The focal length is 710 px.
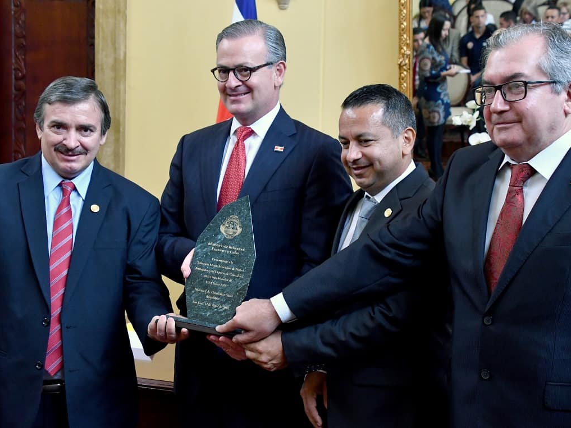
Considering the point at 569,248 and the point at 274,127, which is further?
the point at 274,127

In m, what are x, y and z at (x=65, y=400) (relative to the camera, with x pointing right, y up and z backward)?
(-0.75, -0.64, -2.41)

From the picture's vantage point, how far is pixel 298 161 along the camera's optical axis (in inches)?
105

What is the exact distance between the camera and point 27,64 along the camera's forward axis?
531 centimetres

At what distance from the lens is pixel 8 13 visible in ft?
17.3

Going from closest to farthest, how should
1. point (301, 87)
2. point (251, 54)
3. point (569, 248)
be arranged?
point (569, 248) < point (251, 54) < point (301, 87)

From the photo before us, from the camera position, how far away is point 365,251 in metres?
2.25

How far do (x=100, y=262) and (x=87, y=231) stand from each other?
116 mm

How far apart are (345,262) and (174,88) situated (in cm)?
305

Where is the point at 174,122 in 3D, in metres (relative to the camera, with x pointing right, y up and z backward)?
(-0.78, 0.65, -4.99)

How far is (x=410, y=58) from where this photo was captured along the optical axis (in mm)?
4367

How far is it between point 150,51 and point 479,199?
11.7 ft

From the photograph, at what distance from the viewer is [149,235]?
8.64 feet

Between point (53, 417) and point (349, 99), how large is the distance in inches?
59.3

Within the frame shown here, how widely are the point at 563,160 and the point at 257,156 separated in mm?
1205

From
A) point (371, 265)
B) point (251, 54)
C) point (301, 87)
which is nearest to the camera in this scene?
point (371, 265)

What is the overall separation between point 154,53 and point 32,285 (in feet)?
9.66

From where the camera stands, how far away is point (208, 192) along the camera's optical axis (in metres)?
2.68

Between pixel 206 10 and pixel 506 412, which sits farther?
pixel 206 10

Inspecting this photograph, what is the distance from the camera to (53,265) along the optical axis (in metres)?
2.42

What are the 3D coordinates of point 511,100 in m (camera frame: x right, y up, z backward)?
(0.57, 0.29, -1.80)

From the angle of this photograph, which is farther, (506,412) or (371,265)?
(371,265)

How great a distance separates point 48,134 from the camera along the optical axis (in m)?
2.46
